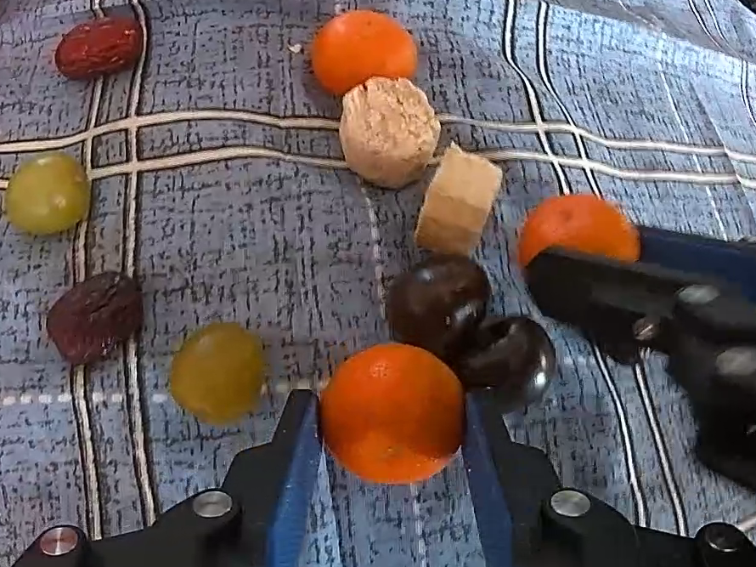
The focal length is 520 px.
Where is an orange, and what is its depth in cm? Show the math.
Location: (394, 399)
Edge pixels: (392, 343), (392, 483)
Span in the image = 483 - 343 = 140 px
Actual span: about 3.2 cm
Depth = focal length * actual span / span in the image = 520 * 3.2 / 140 = 11.9 cm
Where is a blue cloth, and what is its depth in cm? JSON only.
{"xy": [587, 53], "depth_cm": 20.1}
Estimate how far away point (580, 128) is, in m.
0.185
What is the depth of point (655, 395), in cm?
15.5
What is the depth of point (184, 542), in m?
0.066
